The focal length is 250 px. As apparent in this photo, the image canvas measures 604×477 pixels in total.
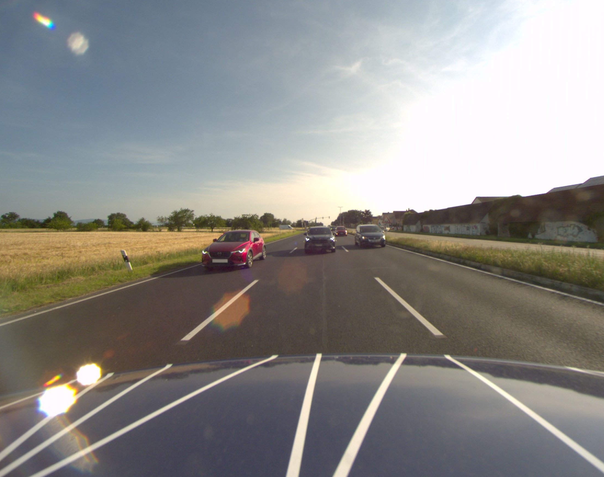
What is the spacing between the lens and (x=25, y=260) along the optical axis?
52.5 feet

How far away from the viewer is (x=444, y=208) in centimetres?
6307

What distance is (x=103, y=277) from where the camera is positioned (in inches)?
408

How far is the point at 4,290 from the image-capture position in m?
8.29

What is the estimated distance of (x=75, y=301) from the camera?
6.53m

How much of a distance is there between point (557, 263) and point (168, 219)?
8435 cm

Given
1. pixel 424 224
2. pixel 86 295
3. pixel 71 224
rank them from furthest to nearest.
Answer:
1. pixel 71 224
2. pixel 424 224
3. pixel 86 295

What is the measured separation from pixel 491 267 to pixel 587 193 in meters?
33.8

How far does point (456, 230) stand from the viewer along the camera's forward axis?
5225 centimetres

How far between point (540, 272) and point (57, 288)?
1442 centimetres

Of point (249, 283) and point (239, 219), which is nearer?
point (249, 283)

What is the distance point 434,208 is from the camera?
70.0m

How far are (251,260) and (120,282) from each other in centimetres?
420

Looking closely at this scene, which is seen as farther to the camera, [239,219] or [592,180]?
[239,219]

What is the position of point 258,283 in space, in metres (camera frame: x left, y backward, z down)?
(1.31, -7.87, 1.36)

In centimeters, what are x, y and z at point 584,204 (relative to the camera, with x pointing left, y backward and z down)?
(-3227, -2603, -388)

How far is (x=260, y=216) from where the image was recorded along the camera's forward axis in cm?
6944

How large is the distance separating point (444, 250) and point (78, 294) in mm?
13522

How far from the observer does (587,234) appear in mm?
24796

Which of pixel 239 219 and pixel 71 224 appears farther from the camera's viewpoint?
pixel 71 224

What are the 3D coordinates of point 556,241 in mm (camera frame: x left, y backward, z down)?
(-26873, -24409, 341)

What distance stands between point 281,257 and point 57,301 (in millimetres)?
8950

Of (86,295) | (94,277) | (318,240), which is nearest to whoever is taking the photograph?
(86,295)
